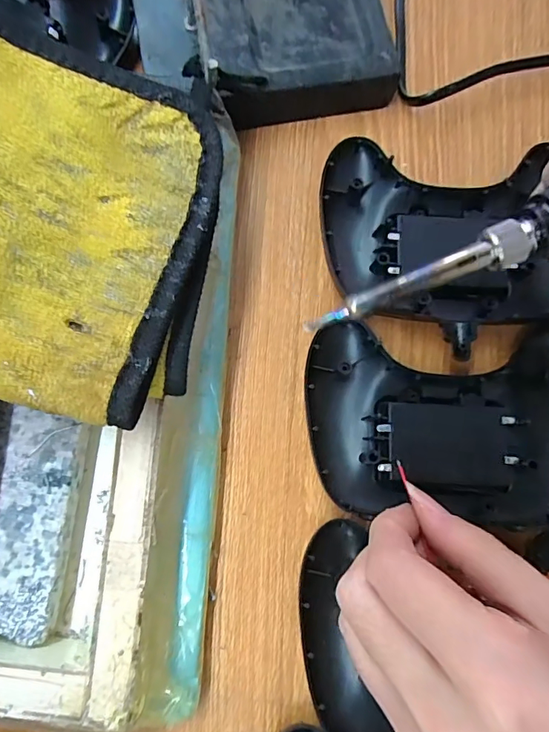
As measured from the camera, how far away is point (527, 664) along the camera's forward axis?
11.4 cm

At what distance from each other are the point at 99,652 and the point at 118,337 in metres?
0.112

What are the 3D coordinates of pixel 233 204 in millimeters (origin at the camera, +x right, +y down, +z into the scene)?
(-23, -79, 231)

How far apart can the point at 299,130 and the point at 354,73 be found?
3.5 cm

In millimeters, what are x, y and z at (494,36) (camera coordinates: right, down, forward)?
(117, -180, 291)

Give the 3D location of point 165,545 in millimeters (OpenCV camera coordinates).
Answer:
(-46, 76, 180)

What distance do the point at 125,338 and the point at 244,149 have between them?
0.499 feet

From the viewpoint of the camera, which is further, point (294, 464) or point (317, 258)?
point (317, 258)

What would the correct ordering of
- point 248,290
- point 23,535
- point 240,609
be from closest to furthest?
point 23,535 < point 240,609 < point 248,290

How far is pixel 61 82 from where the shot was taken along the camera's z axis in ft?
0.589

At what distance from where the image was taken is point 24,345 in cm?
14.4

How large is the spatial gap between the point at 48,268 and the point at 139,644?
0.142 m

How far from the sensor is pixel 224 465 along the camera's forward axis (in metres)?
0.209

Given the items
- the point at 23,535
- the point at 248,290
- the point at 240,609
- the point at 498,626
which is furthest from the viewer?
the point at 248,290

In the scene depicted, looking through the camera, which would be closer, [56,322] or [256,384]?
[56,322]

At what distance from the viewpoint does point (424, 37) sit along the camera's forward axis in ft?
0.948

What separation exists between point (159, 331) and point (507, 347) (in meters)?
0.169

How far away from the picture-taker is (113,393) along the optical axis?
145 millimetres

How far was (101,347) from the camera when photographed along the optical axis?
0.149 metres

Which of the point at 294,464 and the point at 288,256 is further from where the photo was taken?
the point at 288,256

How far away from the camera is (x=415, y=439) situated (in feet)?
0.697

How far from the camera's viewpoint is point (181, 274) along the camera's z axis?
6.57 inches

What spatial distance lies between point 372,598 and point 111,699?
97 millimetres
